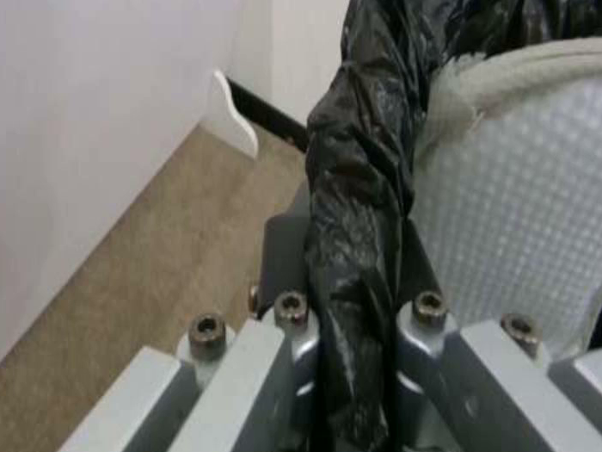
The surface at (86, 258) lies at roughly 617 mm from the camera.
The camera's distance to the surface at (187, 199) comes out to 779 mm.
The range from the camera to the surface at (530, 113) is 103 mm.
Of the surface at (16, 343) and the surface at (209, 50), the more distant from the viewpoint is the surface at (209, 50).
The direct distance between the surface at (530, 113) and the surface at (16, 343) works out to 593 mm.
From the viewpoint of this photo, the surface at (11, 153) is 385 mm away.
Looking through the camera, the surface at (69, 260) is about 556 mm away.
